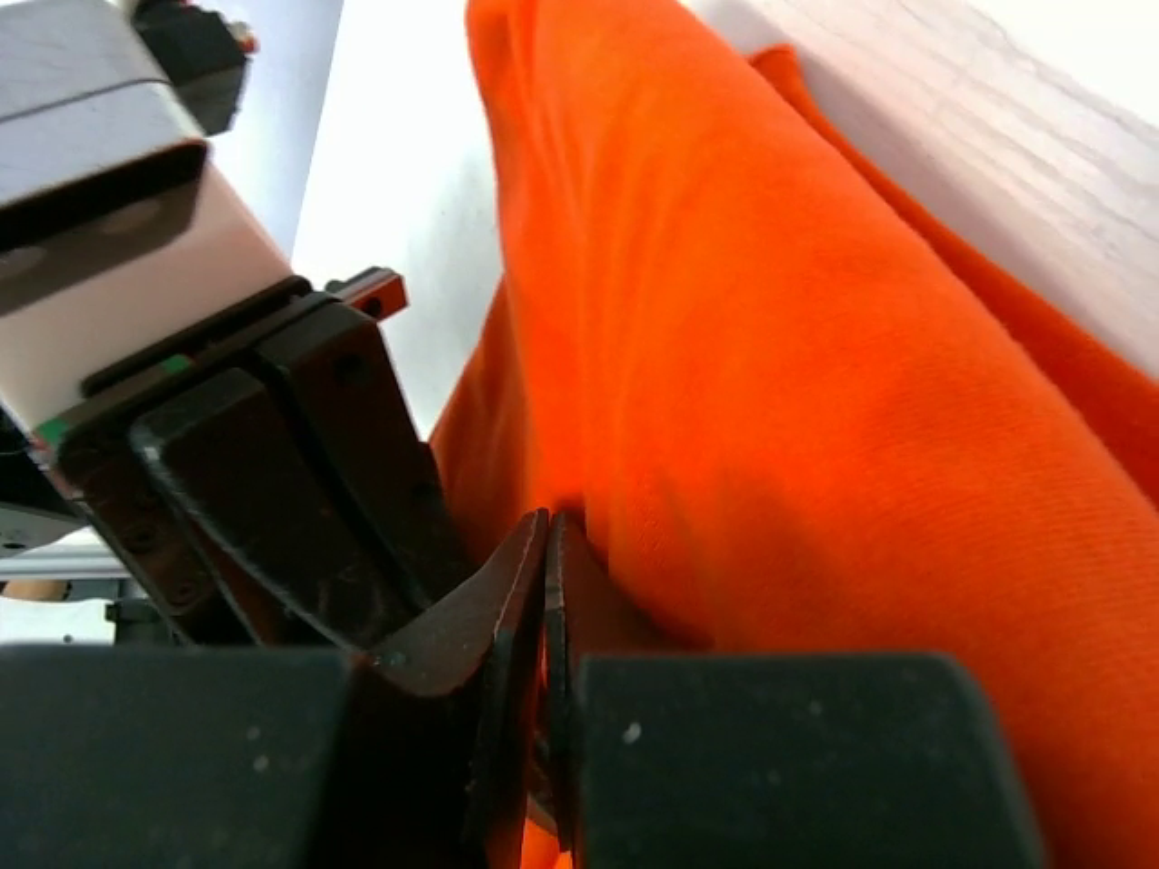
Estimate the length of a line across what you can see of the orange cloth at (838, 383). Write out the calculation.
Actual size ≈ 7.2 cm
Opposite edges: (699, 644), (928, 216)
Size in pixels = sqrt((928 - 699)^2 + (644 - 216)^2) = 485 px
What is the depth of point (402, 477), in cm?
15.5
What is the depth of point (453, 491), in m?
0.198
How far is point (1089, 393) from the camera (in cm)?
8.5
